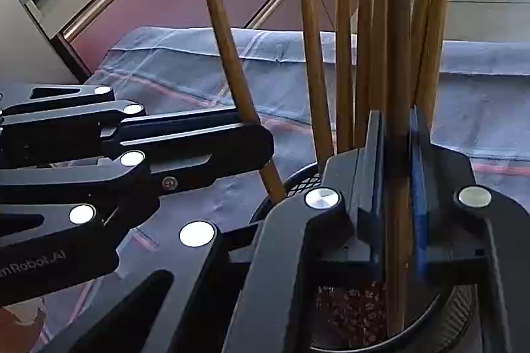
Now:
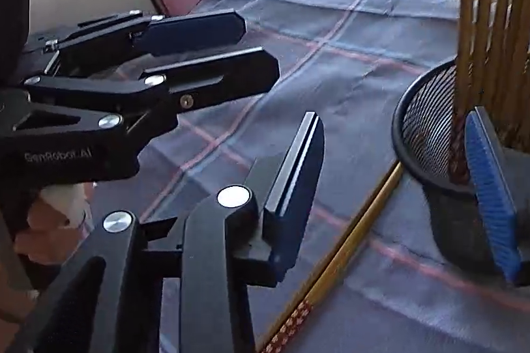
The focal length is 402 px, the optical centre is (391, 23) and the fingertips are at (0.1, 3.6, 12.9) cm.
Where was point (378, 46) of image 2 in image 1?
[270, 103]
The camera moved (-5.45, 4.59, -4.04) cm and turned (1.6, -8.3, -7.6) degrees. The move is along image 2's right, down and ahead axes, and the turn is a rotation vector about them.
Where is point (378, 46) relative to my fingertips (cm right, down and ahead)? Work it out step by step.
In image 1: (270, 103)
Lens distortion: too large to triangulate
Depth ≈ 39.0 cm
Right of the camera = (x − centre x) × depth / focal length = (378 − 391) × 39.0 / 402 = -1.3 cm
Down from the camera = (y − centre y) × depth / focal length = (46 − 23) × 39.0 / 402 = 2.2 cm
From the fingertips = (right, down, depth) − fingertips = (-1.3, 2.2, 39.0) − (0.1, 3.6, 12.9) = (-1.4, -1.4, 26.1) cm
Is that point where the fingertips would close? no
